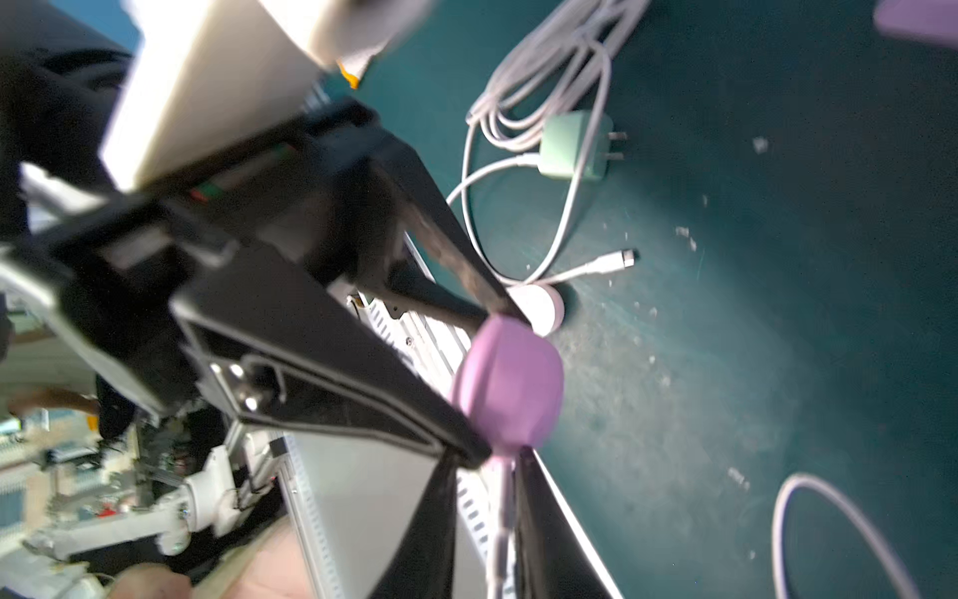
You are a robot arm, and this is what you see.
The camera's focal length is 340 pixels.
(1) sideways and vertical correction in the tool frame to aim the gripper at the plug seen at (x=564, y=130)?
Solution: 5.4 cm right; 7.0 cm up
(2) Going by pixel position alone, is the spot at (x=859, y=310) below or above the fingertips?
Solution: above
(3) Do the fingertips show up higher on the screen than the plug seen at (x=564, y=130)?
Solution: no
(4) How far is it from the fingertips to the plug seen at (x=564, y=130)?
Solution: 22.0 cm
